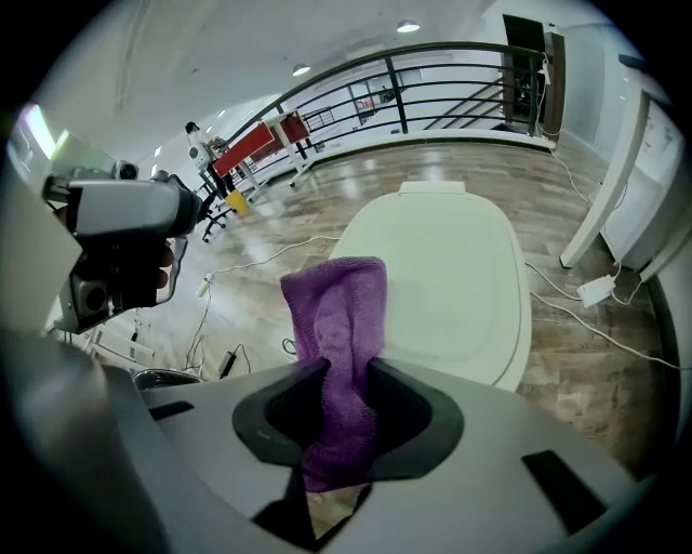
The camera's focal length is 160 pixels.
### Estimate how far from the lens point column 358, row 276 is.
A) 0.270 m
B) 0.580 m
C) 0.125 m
C

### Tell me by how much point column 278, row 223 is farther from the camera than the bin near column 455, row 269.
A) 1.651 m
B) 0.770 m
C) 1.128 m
C

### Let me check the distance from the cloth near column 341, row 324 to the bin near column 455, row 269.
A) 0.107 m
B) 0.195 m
A

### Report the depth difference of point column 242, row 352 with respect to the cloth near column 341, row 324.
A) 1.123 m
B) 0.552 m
B

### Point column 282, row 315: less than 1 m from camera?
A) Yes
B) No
A

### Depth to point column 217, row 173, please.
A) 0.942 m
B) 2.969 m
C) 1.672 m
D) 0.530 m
C

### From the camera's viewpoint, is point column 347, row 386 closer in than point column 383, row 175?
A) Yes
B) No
A

